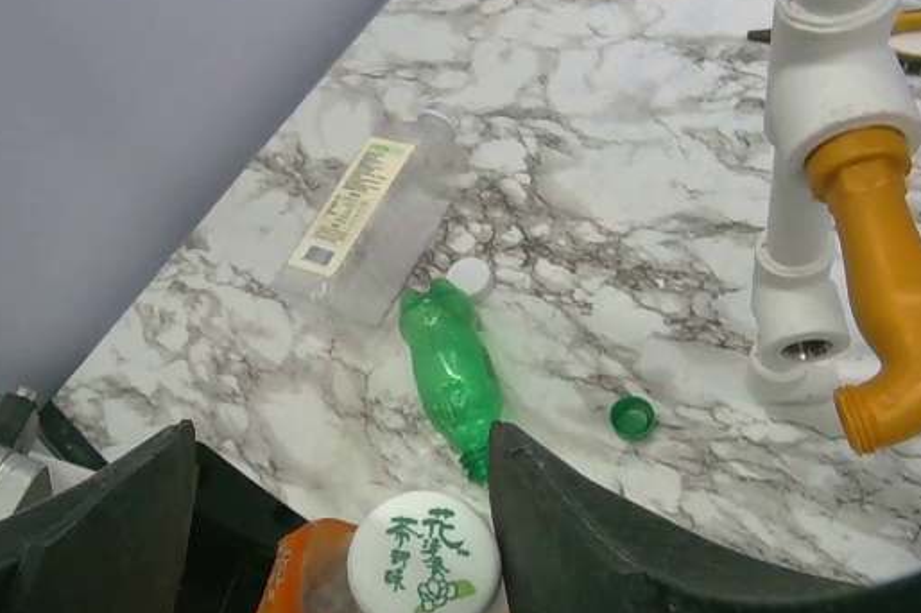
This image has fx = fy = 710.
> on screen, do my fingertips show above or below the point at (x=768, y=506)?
Above.
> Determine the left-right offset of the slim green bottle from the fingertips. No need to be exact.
Right: 72 millimetres.
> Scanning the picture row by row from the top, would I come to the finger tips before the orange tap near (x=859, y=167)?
No.
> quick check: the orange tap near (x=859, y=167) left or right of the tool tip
Right.
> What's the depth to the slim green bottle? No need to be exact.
519 millimetres.
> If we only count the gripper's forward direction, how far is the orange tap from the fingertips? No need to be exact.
99 millimetres.
